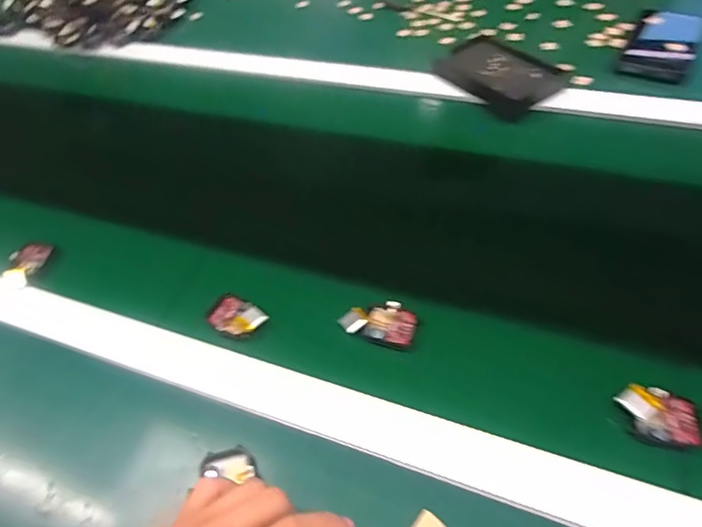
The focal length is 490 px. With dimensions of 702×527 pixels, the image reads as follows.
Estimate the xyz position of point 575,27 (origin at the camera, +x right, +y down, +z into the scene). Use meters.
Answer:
(0.308, -0.327, 0.717)

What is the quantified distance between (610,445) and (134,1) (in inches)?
35.22

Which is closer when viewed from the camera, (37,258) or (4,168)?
(37,258)

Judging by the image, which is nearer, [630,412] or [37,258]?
[630,412]

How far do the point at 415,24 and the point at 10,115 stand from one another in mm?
960

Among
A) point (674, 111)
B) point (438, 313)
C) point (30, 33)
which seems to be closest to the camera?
point (438, 313)

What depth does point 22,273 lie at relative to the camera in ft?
1.506

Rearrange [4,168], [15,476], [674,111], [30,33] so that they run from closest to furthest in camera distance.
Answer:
[15,476] < [674,111] < [30,33] < [4,168]

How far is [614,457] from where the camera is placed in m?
0.370

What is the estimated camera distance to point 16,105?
109.9 cm

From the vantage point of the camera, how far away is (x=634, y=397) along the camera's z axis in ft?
1.197

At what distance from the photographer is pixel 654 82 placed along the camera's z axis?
2.020 ft

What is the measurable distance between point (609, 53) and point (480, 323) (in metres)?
0.444

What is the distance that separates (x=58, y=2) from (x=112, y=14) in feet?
0.397

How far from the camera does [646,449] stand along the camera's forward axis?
1.196 ft

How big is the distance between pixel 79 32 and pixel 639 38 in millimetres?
816

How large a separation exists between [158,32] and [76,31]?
136mm

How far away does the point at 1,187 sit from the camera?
1.196m

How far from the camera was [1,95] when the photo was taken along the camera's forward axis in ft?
3.462

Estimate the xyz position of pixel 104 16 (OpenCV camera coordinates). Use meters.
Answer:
(-0.402, -0.401, 0.772)

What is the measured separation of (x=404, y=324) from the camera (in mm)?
415

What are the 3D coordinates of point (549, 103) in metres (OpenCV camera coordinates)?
(0.225, -0.183, 0.589)

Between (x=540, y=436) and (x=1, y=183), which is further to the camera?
(x=1, y=183)
